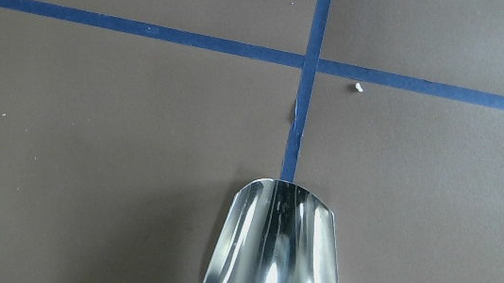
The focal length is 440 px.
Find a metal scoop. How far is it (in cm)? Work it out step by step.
Position in the image: (265, 276)
Endpoints: (210, 262), (335, 262)
Apparent size = 335 - 210 = 125 px
Real size ≈ 8.7 cm
Depth = focal length * real size / apparent size = 440 * 8.7 / 125 = 30.6 cm
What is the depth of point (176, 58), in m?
0.324
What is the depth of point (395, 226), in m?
0.320
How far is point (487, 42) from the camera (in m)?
0.323
